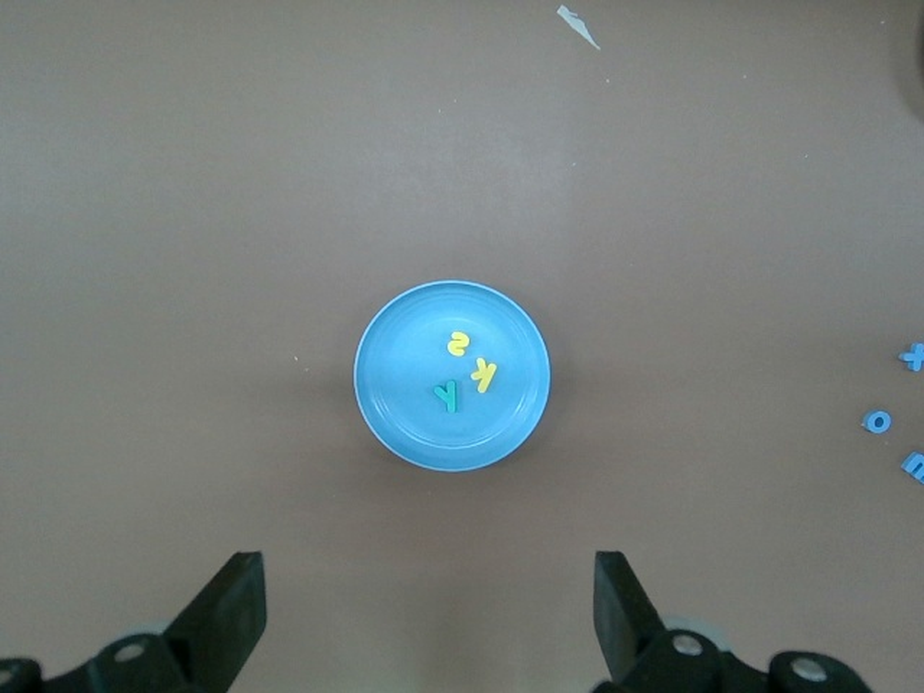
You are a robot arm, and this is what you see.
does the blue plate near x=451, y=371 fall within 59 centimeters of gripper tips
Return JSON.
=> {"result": true}
